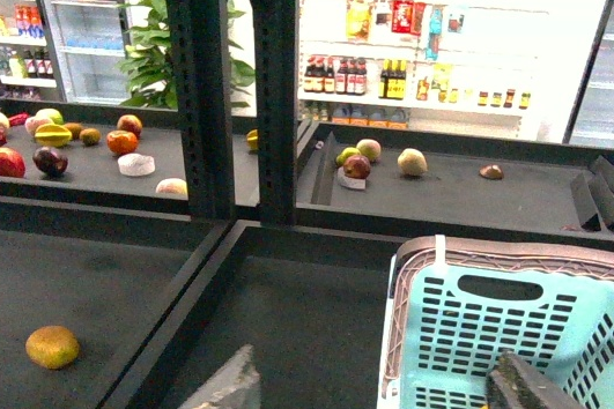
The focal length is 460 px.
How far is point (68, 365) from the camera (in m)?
0.66
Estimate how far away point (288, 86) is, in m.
0.82
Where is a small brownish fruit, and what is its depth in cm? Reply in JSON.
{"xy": [53, 347], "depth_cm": 63.6}
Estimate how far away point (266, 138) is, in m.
0.87
